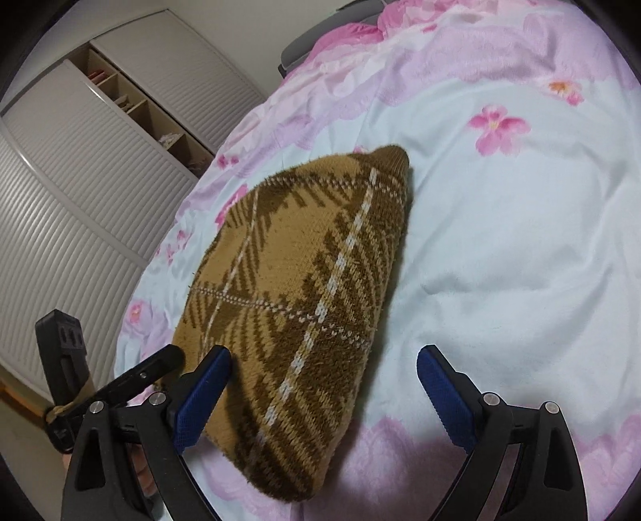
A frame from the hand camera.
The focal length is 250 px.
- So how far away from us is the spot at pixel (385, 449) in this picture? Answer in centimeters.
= 10.1
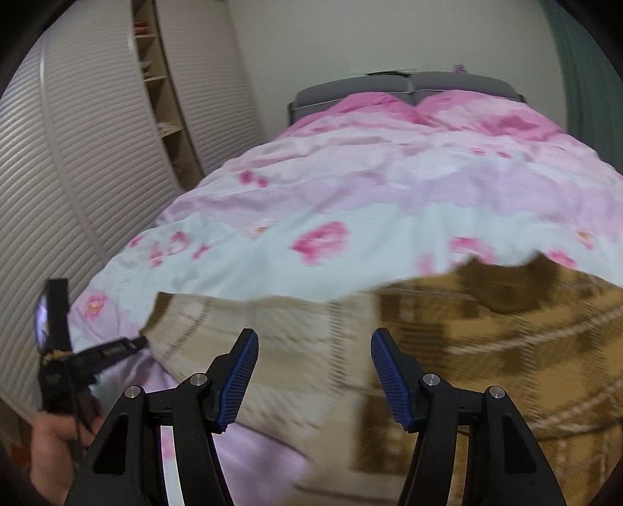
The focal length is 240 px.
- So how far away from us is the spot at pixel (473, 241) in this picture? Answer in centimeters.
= 24.1
